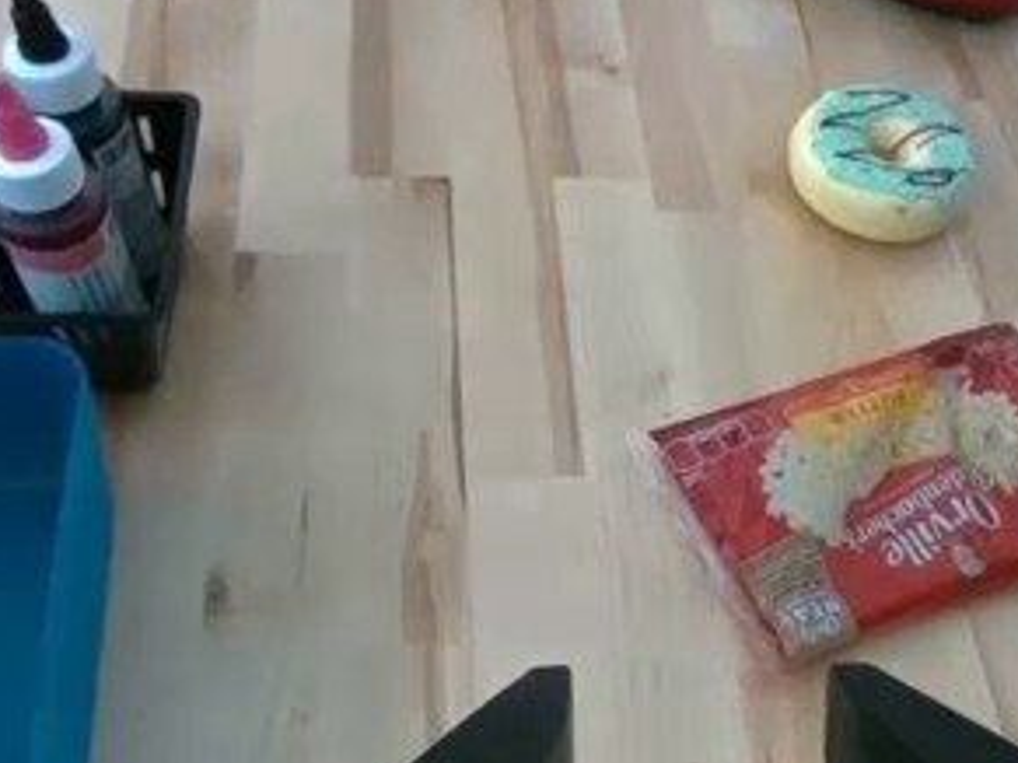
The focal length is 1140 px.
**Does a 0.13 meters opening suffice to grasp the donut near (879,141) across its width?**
Yep.

